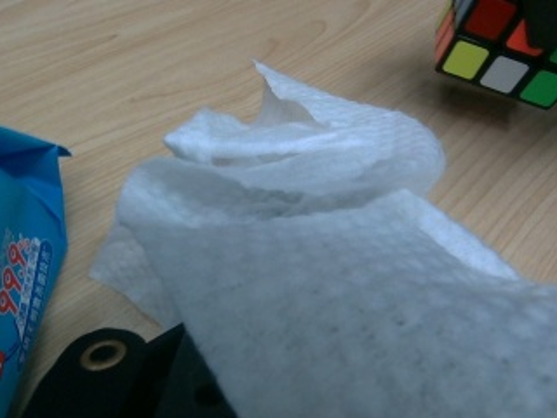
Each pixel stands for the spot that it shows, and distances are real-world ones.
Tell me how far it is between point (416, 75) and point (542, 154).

0.080m

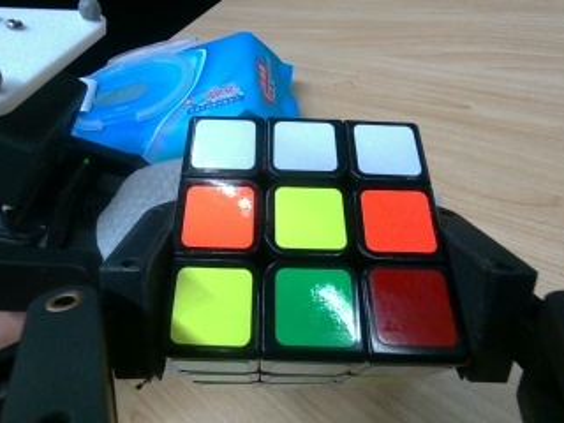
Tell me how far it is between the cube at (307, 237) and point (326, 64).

0.316m

